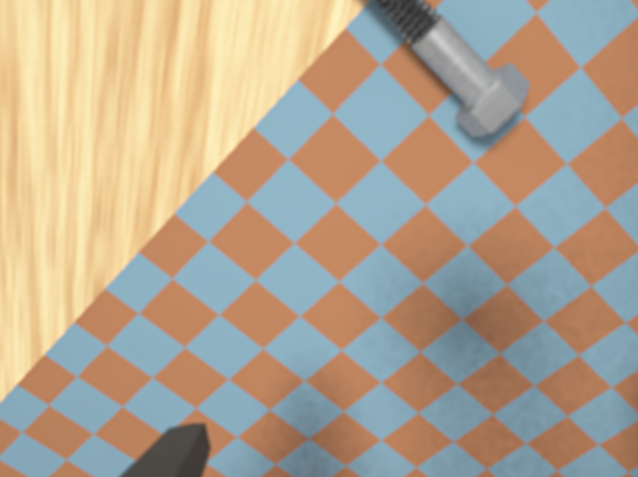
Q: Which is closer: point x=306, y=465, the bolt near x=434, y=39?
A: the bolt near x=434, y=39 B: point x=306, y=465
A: A
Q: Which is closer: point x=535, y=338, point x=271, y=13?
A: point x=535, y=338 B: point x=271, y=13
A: B
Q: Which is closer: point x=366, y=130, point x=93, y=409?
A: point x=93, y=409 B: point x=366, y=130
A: B
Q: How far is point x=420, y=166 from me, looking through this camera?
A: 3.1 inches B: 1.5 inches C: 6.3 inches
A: C
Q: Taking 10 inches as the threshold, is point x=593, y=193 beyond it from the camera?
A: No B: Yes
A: A
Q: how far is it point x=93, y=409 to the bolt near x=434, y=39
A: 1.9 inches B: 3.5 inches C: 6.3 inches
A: C
